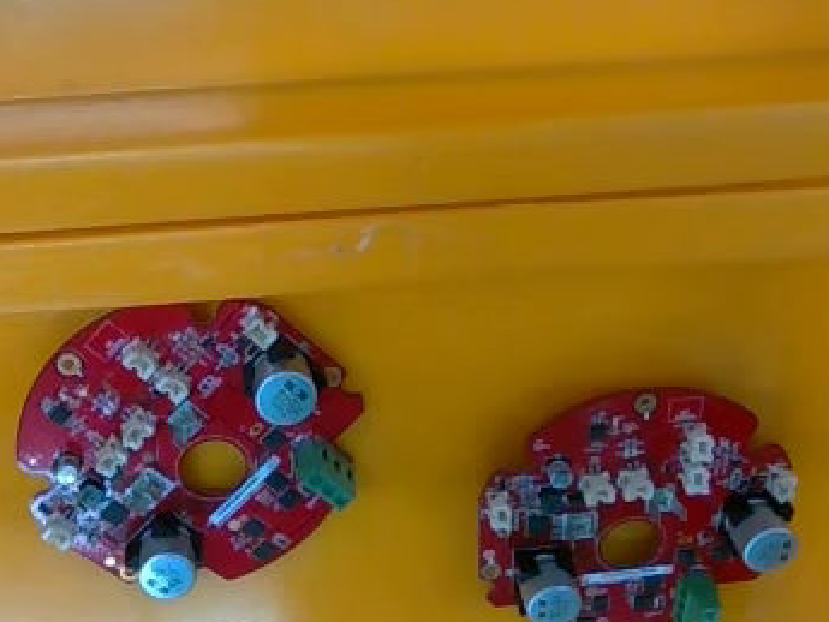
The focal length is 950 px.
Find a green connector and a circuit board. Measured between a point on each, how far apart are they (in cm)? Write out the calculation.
Green connector: at (330, 474), depth ≈ 25.9 cm
Circuit board: at (109, 431), depth ≈ 25.7 cm
Difference across the image ≈ 6.1 cm
Depth difference = 25.9 - 25.7 = 0.2 cm
Straight-line distance = √(difference across the image² + depth difference²) = √(6.1² + 0.2²) = 6.1 cm
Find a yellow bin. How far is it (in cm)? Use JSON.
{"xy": [510, 27], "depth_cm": 23.6}
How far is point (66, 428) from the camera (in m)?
0.256
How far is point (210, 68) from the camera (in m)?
0.235
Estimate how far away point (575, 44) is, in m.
0.238
